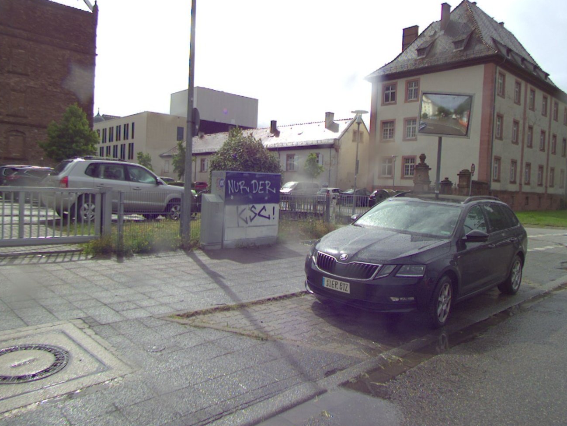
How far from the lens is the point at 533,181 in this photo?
4256cm

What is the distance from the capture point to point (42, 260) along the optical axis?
6.82 meters

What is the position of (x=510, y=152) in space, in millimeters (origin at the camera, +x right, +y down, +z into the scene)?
(18663, -4869, 37912)

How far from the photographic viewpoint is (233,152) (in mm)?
12787

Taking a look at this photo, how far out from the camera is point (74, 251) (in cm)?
763

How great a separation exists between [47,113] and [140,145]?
38.0m

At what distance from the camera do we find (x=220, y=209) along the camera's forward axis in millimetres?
9052

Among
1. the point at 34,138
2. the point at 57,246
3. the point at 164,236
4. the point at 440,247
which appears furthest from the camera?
the point at 34,138

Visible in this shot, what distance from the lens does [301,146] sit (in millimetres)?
48324

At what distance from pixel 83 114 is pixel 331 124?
85.9 ft

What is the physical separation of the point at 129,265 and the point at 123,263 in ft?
0.47

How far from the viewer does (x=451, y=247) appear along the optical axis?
18.1 ft

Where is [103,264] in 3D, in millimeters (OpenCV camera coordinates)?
(-2912, 806, 6805)

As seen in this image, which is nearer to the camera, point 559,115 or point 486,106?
point 486,106

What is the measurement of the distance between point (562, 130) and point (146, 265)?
52635 millimetres

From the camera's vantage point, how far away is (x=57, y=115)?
40.0 m

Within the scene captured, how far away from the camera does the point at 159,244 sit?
8486 millimetres

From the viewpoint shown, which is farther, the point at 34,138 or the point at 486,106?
the point at 34,138

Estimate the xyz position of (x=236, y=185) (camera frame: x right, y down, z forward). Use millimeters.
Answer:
(-1032, -565, 9383)

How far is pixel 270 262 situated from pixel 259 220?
206 centimetres

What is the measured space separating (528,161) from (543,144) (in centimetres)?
430

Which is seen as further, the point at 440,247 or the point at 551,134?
the point at 551,134

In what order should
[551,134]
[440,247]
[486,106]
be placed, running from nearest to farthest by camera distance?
[440,247] → [486,106] → [551,134]
